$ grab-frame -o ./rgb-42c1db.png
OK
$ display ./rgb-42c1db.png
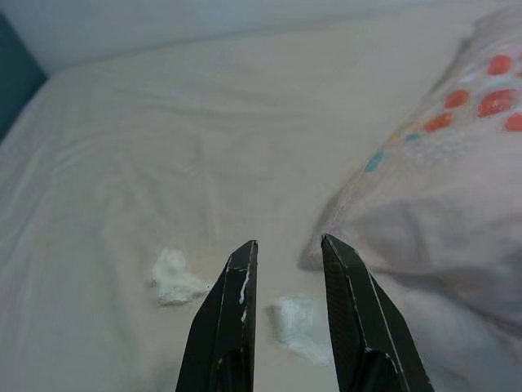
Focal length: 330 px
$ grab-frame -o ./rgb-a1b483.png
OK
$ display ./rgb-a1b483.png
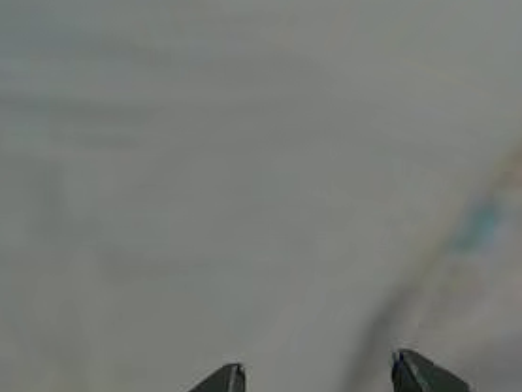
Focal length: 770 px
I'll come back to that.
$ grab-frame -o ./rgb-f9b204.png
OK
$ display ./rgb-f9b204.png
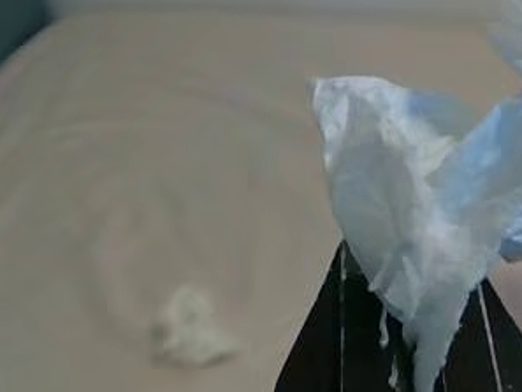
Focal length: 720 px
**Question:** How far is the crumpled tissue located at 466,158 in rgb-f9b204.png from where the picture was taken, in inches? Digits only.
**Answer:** 3.2

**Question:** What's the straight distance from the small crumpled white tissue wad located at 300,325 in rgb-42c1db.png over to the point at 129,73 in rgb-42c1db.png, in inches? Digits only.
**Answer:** 29.0

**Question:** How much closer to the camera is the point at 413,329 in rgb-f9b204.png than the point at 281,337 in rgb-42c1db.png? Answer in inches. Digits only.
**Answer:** 9.8

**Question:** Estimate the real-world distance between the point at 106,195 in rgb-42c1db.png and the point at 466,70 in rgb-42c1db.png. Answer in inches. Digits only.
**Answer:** 21.1

